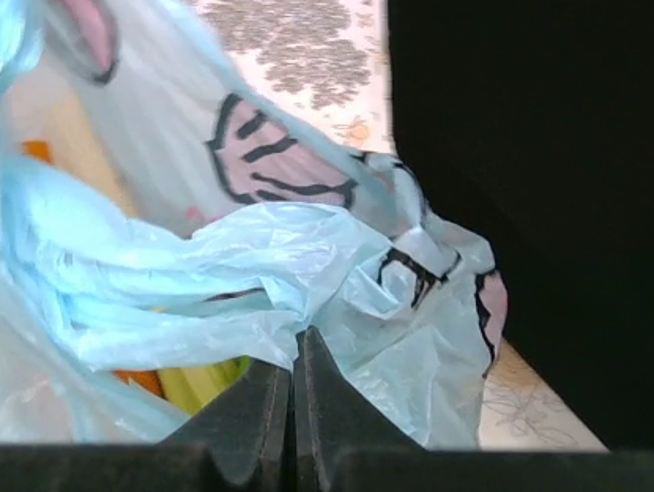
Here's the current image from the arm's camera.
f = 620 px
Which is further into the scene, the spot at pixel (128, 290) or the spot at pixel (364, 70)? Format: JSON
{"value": "spot at pixel (364, 70)"}
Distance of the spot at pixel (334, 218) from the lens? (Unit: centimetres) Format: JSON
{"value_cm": 14.0}
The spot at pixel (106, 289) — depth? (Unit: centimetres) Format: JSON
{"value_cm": 13.5}
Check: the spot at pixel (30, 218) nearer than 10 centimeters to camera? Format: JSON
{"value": false}
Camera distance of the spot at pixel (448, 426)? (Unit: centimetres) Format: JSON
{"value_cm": 16.2}
